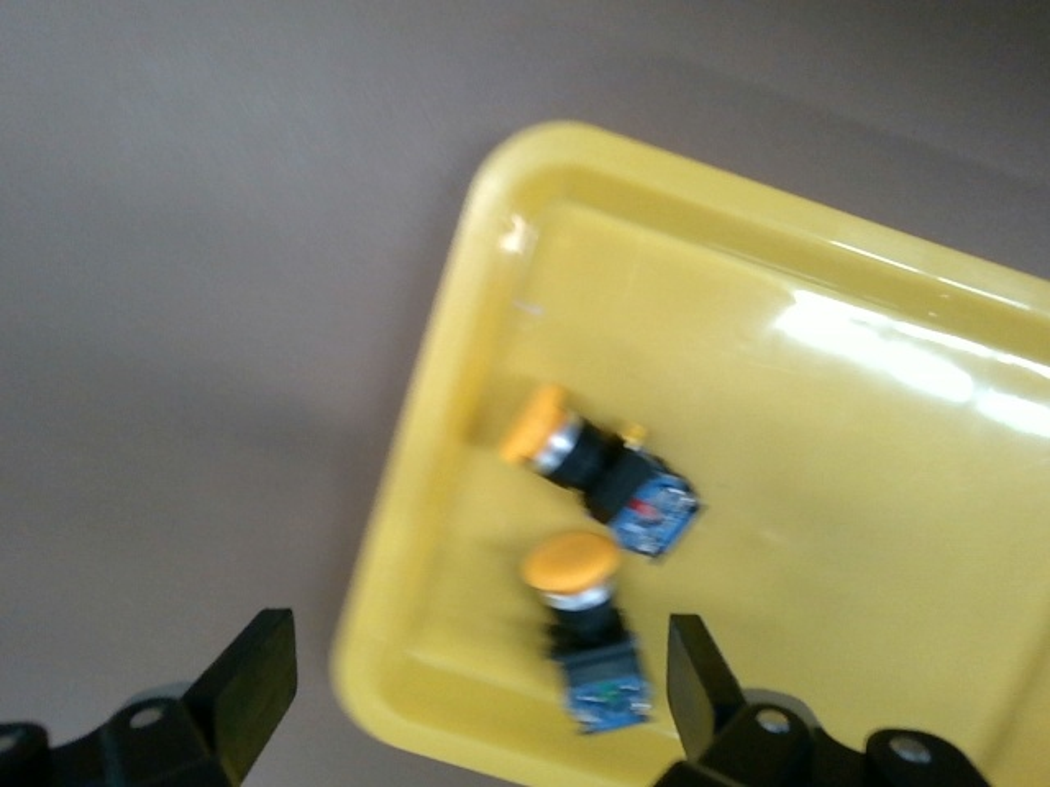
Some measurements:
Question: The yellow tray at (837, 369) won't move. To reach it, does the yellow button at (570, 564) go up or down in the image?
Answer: up

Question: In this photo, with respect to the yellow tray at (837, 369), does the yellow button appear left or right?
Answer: left

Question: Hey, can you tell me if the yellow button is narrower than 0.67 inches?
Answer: Nope

